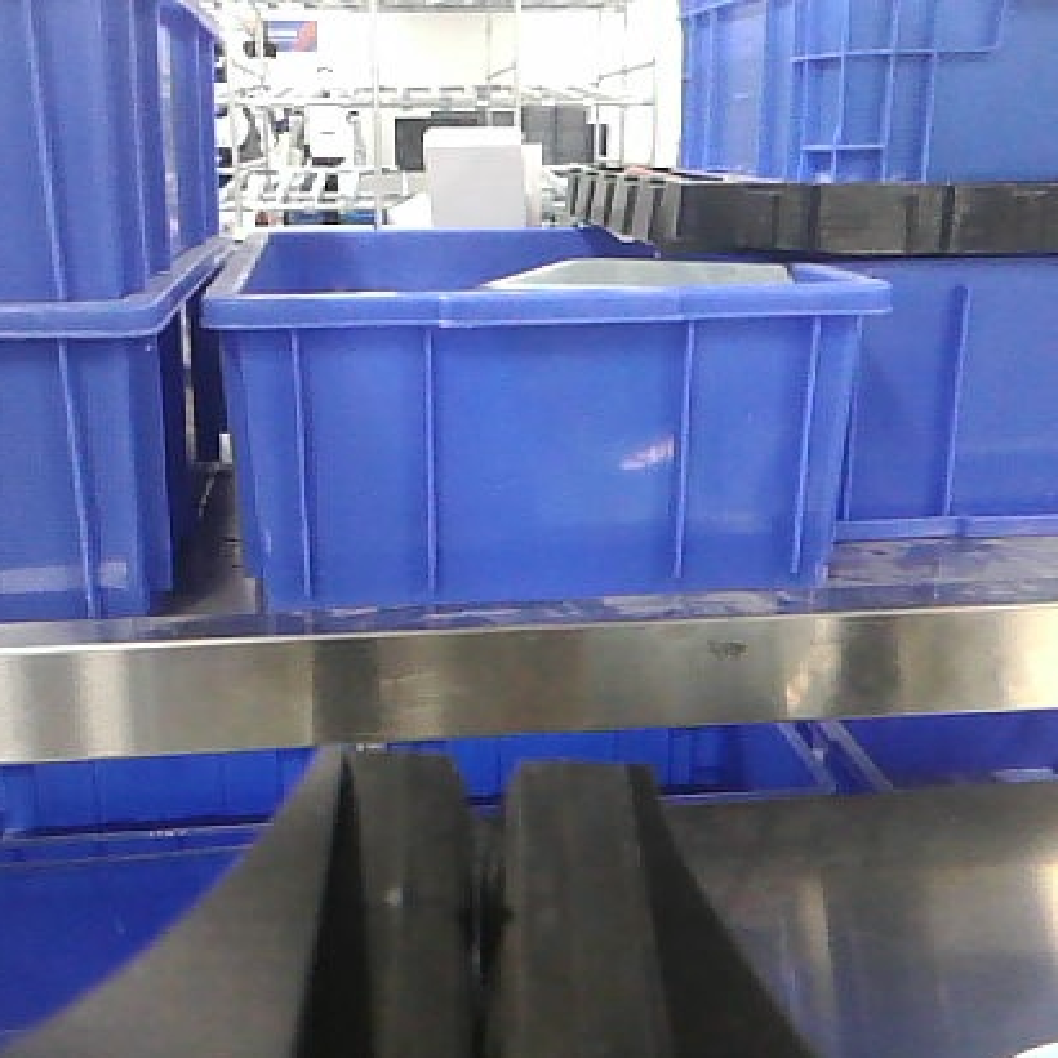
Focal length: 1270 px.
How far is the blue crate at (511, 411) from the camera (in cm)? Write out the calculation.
Actual size ~ 31.1 cm
Edges: (231, 420), (845, 402)
Size in pixels = sqrt((845 - 231)**2 + (420 - 402)**2) = 614 px
Depth = focal length * actual size / size in pixels = 1270 * 31.1 / 614 = 64.3 cm
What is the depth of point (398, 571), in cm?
65.9
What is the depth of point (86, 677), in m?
0.617
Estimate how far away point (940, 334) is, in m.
0.748
